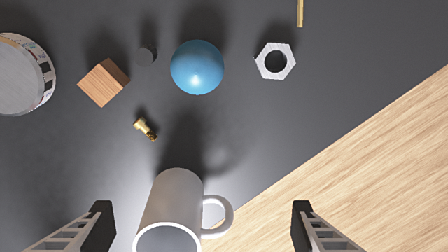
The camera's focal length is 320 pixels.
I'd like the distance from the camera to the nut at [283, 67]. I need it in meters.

0.352

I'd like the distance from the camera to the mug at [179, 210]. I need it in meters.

0.331

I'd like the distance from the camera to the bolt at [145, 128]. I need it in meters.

0.376

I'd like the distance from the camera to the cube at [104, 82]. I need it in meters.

0.333

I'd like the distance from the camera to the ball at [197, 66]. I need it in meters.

0.307

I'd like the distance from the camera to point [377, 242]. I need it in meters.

1.503

